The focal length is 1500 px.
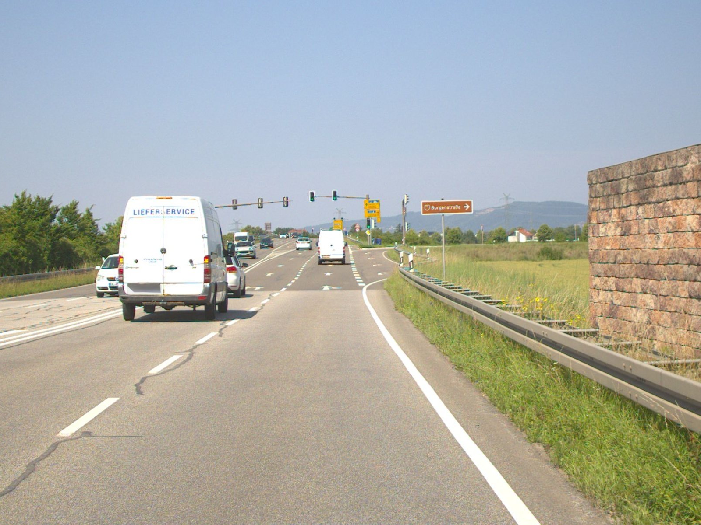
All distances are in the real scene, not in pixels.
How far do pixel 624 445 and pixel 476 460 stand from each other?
122 centimetres

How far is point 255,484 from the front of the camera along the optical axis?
9.67 metres

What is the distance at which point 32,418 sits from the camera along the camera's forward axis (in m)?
13.4

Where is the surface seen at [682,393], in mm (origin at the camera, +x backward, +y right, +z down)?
(-8835, 1947, 766)

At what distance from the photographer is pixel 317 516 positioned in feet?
28.1

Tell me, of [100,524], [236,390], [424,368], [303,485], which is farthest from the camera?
[424,368]

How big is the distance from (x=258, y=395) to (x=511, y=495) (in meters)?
6.57

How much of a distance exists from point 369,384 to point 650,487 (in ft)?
27.6

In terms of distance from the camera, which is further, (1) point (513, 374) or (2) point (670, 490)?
(1) point (513, 374)

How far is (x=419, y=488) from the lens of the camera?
31.3 ft

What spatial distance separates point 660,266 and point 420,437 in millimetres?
4402

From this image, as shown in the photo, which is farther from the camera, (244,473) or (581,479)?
(244,473)

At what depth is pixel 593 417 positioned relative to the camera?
1140 cm

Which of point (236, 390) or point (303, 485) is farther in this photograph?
point (236, 390)

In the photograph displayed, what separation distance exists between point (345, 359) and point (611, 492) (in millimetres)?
11576

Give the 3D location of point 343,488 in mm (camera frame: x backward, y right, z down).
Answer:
(-9496, -45, 1424)

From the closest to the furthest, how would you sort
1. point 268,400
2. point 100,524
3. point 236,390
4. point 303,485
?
point 100,524
point 303,485
point 268,400
point 236,390

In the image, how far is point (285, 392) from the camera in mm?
15831

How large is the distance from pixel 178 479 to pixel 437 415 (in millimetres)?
4208

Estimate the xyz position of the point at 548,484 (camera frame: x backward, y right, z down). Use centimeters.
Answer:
(-968, 128, 142)

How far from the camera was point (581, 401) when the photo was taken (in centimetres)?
1168

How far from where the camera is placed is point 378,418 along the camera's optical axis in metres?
13.4

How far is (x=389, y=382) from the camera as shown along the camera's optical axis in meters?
16.9
